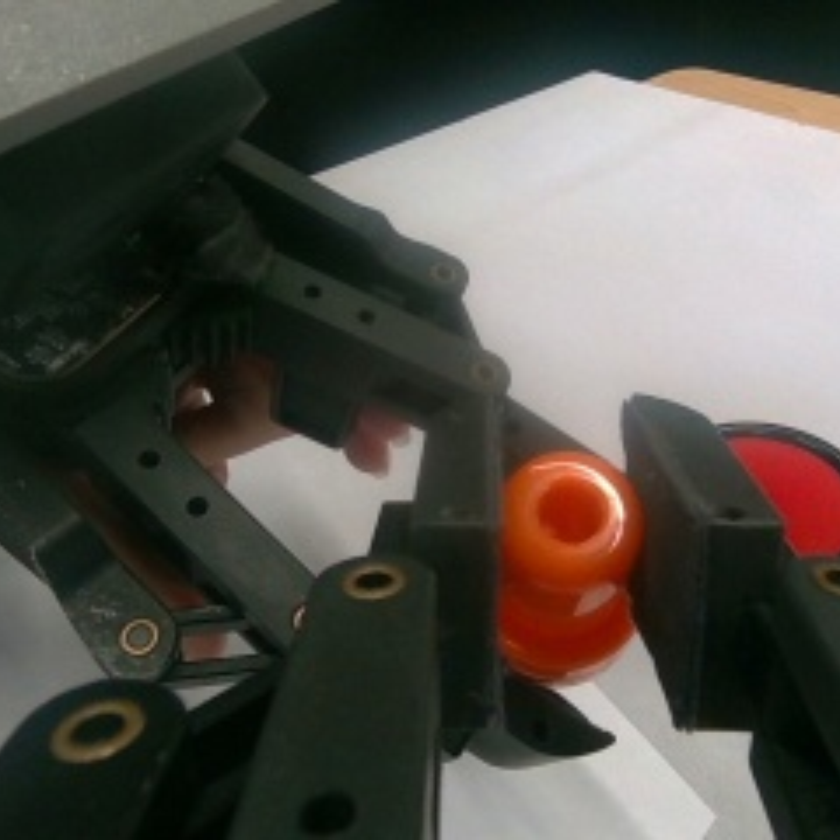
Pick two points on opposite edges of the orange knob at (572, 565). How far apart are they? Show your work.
Real size ≈ 2.8 cm
Endpoints: (572, 453), (572, 680)
Size in the image = 680 − 453 = 227 px
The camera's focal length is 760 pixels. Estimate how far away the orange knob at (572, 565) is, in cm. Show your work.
Depth = focal length × real size / size in the image = 760 × 2.8 / 227 = 9.4 cm
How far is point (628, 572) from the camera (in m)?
0.091
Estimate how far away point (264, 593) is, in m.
0.107
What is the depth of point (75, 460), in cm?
11.0
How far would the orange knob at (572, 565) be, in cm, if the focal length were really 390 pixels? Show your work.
Depth = focal length × real size / size in the image = 390 × 2.8 / 227 = 4.8 cm
